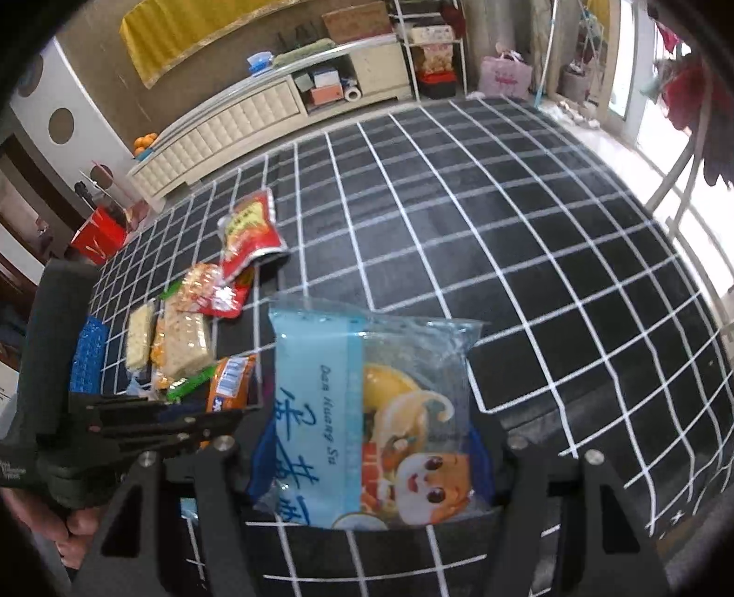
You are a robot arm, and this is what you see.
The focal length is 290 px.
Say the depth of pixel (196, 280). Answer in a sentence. Its depth is about 26.8 cm.
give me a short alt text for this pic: Gripper holding a wrapped snack indoors
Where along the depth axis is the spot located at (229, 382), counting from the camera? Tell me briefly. Maybe 17.8 cm.
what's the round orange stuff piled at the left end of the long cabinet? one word Fruit
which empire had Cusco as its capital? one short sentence Cusco was the capital of the Inca Empire.
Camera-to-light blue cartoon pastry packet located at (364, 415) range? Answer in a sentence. Its depth is about 8.2 cm.
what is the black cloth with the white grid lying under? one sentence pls It's under the pile of snack packets.
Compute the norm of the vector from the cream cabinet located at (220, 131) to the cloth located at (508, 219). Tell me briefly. About 159.6 cm.
